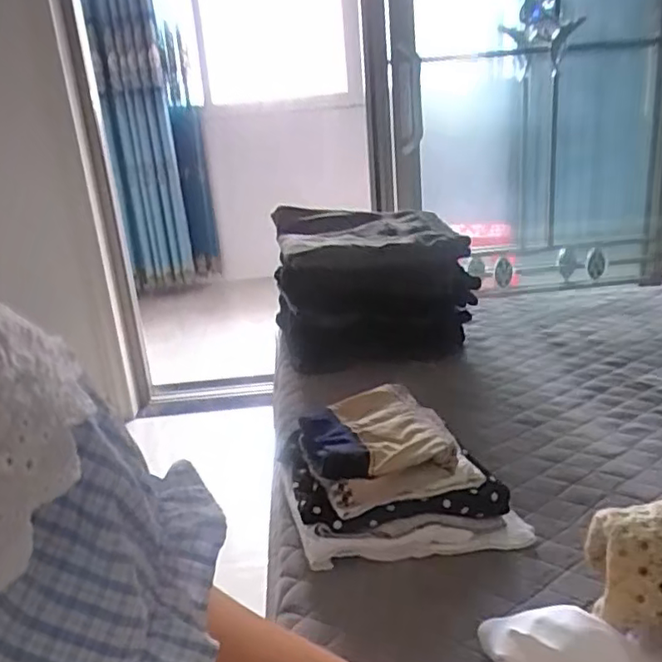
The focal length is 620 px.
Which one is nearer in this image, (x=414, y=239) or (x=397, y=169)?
(x=414, y=239)

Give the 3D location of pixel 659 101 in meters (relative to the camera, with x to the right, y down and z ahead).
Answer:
(1.264, -0.881, 2.402)

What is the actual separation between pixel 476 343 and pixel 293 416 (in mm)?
447

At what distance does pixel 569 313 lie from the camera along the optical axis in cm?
142.9

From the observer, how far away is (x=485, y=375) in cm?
111.6

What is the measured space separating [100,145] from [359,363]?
1485mm

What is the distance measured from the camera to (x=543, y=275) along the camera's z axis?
2442mm

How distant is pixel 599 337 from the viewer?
4.178ft

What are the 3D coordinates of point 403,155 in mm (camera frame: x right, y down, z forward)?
(295, -710, 2534)

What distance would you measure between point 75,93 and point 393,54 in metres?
1.074

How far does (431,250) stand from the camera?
117.1 cm

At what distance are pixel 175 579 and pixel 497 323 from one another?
123.3 cm

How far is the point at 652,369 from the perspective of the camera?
1112 mm

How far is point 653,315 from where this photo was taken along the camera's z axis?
1.372 m

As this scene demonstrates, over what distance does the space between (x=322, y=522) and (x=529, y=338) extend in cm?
75.6

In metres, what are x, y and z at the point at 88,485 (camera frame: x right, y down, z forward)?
(-0.071, 0.045, 0.184)

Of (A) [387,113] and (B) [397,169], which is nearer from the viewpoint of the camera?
(A) [387,113]

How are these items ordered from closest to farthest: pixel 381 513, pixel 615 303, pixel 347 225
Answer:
pixel 381 513, pixel 347 225, pixel 615 303

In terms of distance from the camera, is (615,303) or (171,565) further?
(615,303)

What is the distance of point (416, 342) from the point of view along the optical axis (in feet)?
4.009

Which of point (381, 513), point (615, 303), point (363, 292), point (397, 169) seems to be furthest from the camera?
point (397, 169)

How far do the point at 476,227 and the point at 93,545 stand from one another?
256.6cm

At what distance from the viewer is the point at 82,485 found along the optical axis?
0.183 metres
